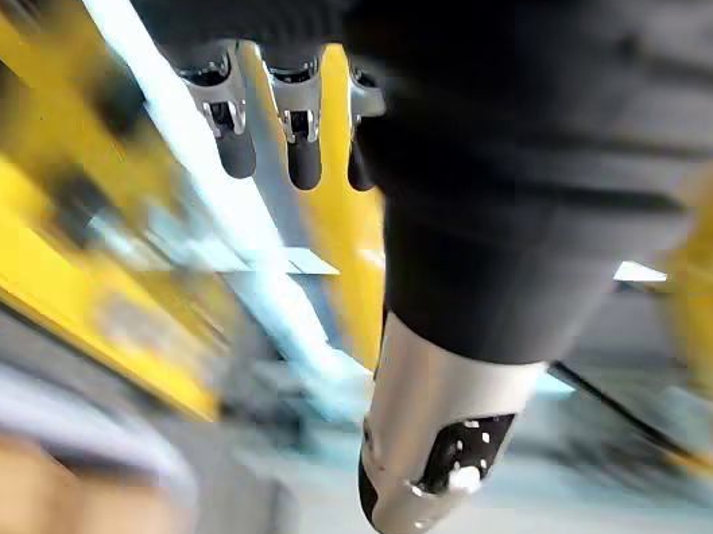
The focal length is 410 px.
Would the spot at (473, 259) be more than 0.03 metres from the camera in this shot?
yes
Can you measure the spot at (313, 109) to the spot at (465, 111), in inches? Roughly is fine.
~5 inches
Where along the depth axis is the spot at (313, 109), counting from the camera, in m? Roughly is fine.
Close to 0.16 metres.
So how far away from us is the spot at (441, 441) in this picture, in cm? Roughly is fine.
It's 7 centimetres away.
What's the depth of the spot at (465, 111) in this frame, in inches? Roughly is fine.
2 inches from the camera.
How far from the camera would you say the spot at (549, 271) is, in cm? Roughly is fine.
5 centimetres from the camera.
